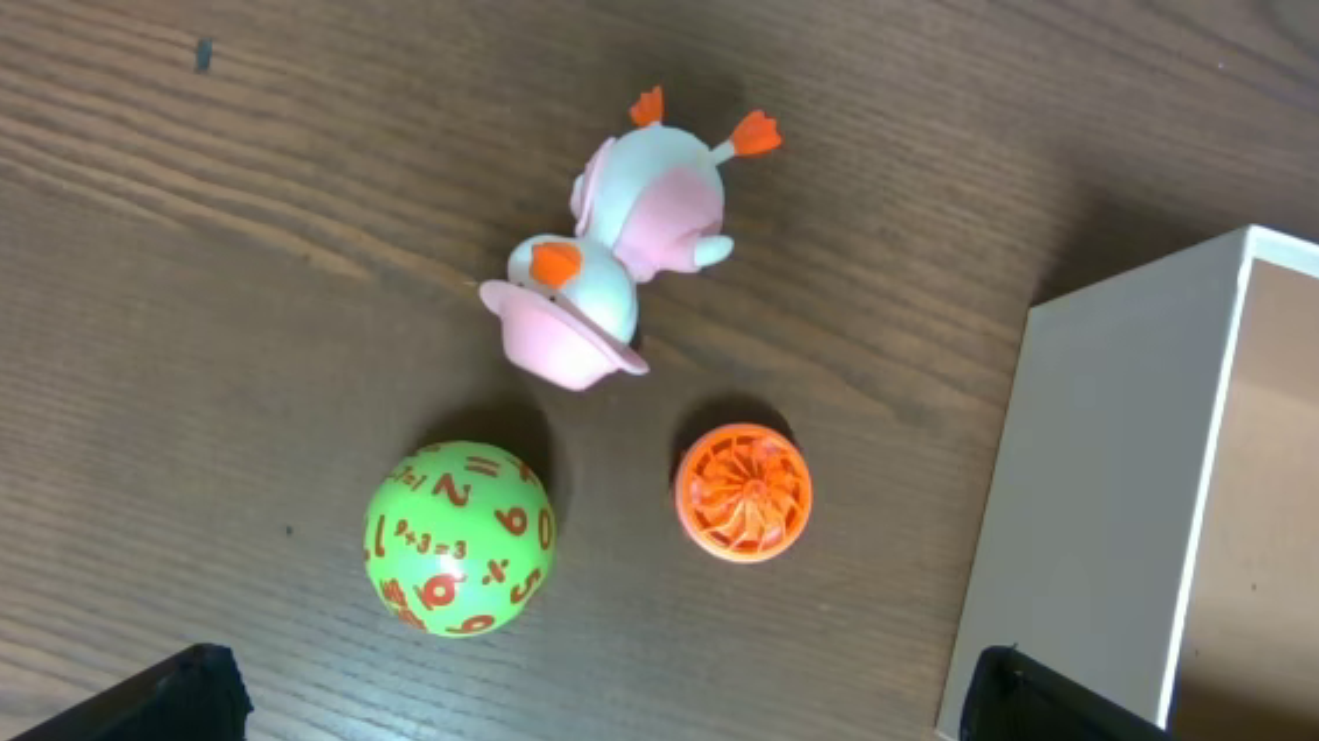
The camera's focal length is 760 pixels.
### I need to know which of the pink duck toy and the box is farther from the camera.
pink duck toy

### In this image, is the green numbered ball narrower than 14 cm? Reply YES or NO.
YES

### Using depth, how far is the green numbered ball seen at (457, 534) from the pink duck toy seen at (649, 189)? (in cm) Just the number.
13.6

